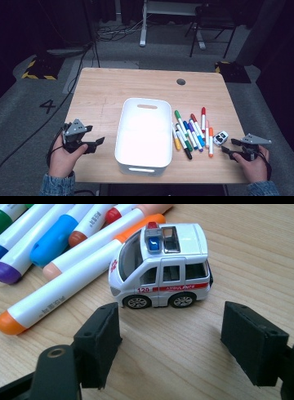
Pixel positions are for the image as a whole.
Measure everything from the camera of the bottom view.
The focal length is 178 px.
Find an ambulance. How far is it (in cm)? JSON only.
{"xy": [162, 268], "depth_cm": 9.3}
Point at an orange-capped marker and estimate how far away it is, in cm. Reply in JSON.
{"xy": [64, 286], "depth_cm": 11.7}
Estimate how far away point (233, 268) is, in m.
0.136
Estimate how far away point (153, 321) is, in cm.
11.5
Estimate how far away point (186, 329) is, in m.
0.112
